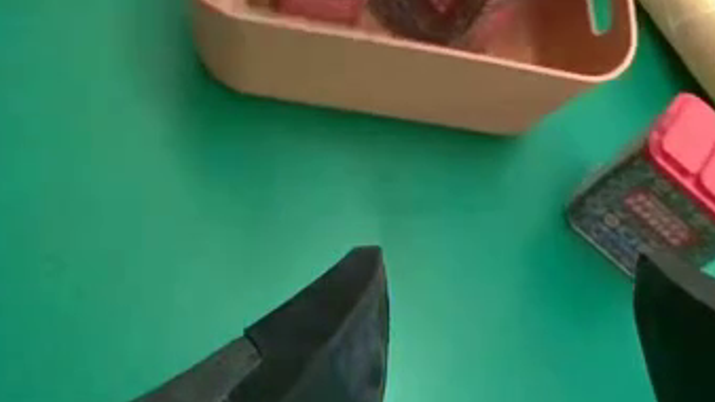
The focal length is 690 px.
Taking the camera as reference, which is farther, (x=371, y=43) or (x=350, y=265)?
(x=371, y=43)

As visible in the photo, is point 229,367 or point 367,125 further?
point 367,125

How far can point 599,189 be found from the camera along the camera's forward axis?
0.32 m

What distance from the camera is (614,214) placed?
0.32 metres

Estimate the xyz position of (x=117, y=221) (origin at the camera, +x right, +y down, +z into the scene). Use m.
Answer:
(-0.098, 0.008, 0.301)

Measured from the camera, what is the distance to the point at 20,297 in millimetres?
282

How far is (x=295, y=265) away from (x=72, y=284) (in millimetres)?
87

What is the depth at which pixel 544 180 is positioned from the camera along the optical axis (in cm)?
35.5

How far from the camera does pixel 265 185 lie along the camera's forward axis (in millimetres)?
322

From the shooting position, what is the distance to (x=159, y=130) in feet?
1.05

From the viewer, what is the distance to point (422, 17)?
34.1 centimetres

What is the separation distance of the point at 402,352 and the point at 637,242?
0.13 meters

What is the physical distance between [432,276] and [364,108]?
0.09 m

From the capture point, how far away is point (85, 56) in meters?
0.33

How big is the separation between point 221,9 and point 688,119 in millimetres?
203

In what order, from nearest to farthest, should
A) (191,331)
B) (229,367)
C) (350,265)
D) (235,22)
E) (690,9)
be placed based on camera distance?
(229,367), (350,265), (235,22), (191,331), (690,9)

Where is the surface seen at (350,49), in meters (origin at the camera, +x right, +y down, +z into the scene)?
(-0.002, -0.061, 0.275)

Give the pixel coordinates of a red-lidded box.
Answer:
[682, 195]

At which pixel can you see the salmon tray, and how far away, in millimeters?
(246, 43), 279 millimeters
